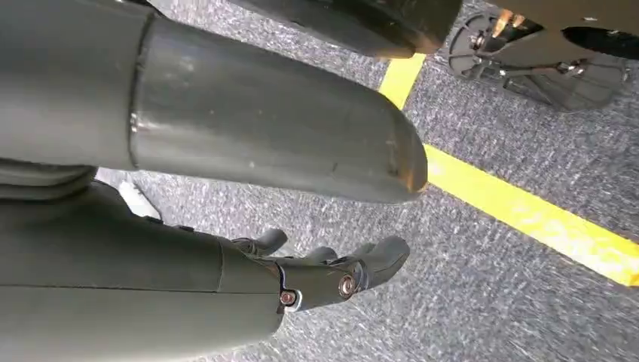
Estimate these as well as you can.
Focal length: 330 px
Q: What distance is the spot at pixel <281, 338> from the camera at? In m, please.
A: 0.979
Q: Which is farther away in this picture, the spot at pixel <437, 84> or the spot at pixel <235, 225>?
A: spot at pixel <235, 225>
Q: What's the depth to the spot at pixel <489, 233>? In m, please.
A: 0.606
